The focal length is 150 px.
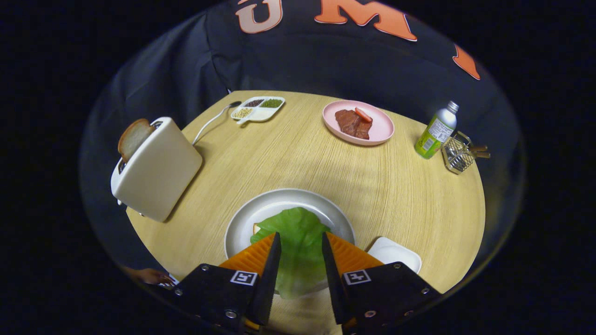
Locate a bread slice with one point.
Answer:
[132,137]

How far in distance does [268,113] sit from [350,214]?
0.371m

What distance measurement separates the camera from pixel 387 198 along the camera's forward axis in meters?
0.255

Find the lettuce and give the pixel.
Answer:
(295, 232)

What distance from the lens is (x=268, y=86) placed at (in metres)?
0.688

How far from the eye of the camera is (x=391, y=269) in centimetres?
6.2

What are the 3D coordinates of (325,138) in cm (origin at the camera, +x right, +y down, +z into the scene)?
(5.5, -9.7, 35.6)

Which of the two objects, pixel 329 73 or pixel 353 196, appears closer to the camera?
pixel 353 196

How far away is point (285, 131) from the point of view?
1.230 feet

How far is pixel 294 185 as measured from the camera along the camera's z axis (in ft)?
0.919

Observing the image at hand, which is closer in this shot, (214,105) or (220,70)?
(214,105)

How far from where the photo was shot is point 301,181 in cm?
28.6

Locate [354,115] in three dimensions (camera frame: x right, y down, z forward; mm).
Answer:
(136, -173, 354)

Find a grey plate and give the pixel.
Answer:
(279, 207)

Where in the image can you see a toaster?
(156,170)

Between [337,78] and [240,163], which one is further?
[337,78]

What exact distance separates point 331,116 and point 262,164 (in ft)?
0.818

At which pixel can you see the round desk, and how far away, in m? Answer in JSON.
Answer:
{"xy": [298, 153], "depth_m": 0.328}

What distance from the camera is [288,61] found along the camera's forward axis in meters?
0.482

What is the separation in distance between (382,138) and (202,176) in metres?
0.447

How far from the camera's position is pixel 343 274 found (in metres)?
0.068

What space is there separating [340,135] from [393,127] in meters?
0.155
